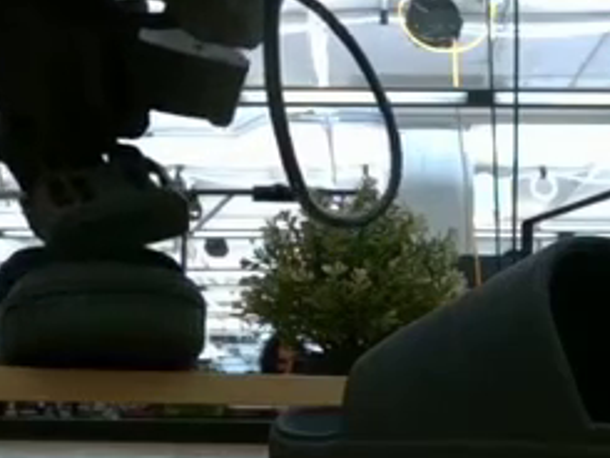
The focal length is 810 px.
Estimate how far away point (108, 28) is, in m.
0.34
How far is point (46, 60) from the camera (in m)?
0.33
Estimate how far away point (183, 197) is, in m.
0.32
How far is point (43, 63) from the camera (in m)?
0.33
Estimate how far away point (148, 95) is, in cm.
35.7
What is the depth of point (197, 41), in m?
0.39
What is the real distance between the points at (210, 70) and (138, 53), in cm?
3.5
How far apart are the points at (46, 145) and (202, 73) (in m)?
0.08
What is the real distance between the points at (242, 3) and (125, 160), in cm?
8.3
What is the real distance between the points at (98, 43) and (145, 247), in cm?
8.9
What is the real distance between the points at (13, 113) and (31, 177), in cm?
4.3
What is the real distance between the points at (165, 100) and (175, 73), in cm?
1.3
